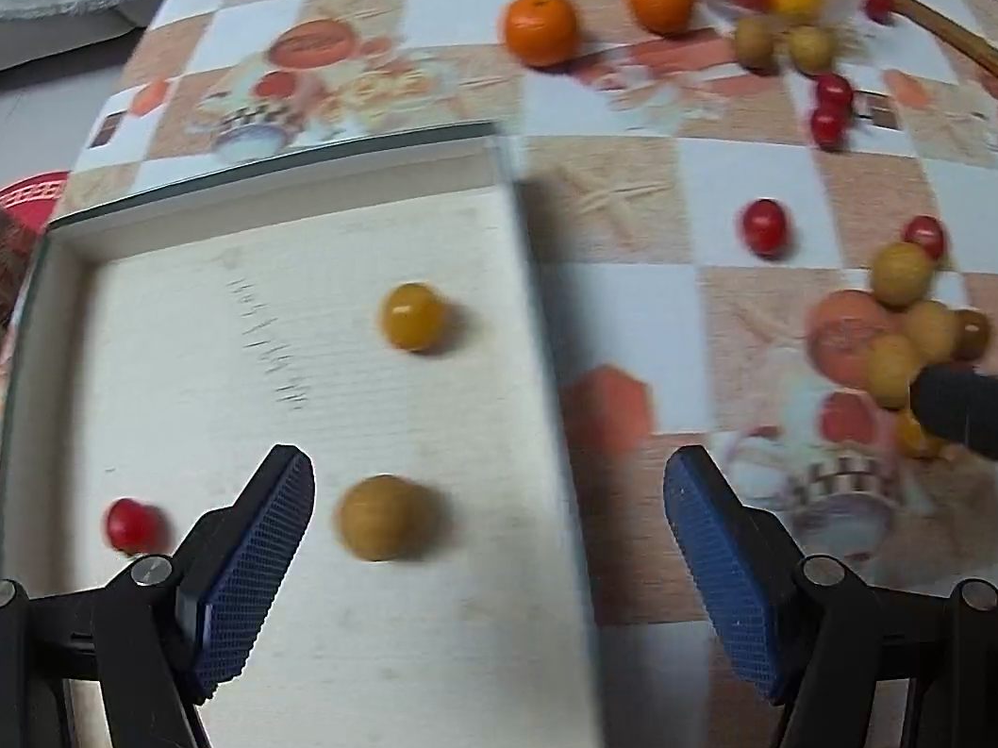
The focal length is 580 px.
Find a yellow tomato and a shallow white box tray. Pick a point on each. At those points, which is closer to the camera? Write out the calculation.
Yellow tomato: pixel (414, 318), depth ≈ 18.7 cm
Shallow white box tray: pixel (294, 693), depth ≈ 15.0 cm
Depths: 15.0 < 18.7
Closer: shallow white box tray
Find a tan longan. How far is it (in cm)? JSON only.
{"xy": [386, 516], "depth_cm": 15.6}
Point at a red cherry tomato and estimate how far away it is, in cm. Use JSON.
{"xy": [134, 523], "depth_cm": 16.5}
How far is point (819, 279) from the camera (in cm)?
20.2
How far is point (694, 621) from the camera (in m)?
0.157
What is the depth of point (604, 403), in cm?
19.1
